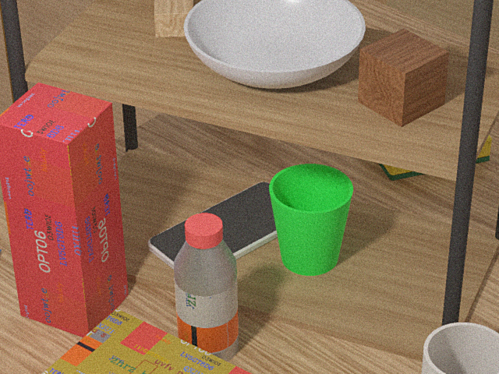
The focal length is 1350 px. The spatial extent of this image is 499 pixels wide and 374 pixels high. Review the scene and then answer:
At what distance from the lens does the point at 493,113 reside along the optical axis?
108.1 cm

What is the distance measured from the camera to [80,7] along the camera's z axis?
113.31 inches

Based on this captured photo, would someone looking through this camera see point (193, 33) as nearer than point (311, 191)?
Yes

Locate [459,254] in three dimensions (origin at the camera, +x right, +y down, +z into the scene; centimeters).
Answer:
(16.4, 5.3, 105.0)

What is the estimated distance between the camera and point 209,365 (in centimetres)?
109.1

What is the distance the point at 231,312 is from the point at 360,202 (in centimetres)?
24.4

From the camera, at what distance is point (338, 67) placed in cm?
109.4

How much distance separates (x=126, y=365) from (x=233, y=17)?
315mm

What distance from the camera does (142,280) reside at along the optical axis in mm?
1222

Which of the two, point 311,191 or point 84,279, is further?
point 311,191

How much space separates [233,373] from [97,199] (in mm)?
181

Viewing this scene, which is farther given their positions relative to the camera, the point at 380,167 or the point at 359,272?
the point at 380,167

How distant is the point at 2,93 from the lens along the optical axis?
2.607m

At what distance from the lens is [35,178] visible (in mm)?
1081

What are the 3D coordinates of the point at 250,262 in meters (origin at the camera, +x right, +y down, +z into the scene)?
(0.001, 0.069, 1.237)

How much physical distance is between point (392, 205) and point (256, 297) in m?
0.195

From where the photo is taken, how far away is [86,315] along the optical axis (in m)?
1.148
